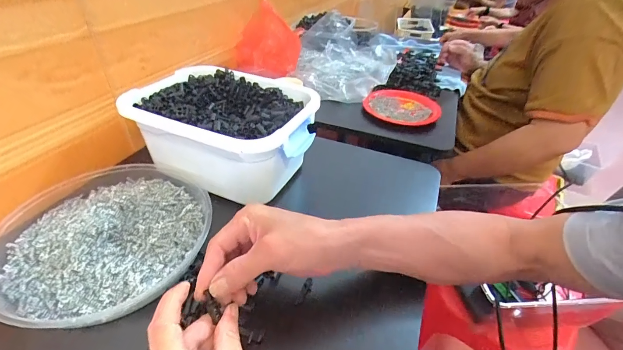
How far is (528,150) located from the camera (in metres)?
0.661

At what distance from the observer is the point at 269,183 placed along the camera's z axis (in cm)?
43.5

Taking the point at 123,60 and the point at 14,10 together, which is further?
the point at 123,60

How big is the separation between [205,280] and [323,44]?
753 mm

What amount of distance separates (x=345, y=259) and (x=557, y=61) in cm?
58.2

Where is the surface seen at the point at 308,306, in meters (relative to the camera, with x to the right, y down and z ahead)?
(-0.004, 0.146, 0.351)

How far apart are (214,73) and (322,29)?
41.5 centimetres

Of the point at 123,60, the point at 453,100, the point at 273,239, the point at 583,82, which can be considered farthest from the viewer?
the point at 453,100

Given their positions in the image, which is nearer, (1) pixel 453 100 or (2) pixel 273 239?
(2) pixel 273 239

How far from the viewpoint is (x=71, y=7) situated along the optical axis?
1.341ft

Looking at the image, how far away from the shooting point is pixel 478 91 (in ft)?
2.723

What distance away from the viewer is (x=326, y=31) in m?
0.841

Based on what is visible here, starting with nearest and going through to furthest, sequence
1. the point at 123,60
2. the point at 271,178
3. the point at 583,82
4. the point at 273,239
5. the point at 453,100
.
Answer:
the point at 273,239 → the point at 271,178 → the point at 123,60 → the point at 583,82 → the point at 453,100

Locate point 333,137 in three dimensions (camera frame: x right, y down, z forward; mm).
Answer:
(46, -79, 664)

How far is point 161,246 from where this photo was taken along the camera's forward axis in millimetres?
366

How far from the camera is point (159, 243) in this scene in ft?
1.205

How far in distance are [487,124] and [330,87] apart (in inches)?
16.06

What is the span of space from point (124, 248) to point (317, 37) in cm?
71.1

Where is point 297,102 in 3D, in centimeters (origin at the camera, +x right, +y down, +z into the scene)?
(-2.3, -11.5, 50.1)

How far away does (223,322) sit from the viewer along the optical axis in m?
0.256

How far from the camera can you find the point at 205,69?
0.526 meters

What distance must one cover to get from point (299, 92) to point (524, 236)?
35.3 cm

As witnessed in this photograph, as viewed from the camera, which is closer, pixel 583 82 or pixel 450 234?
pixel 450 234
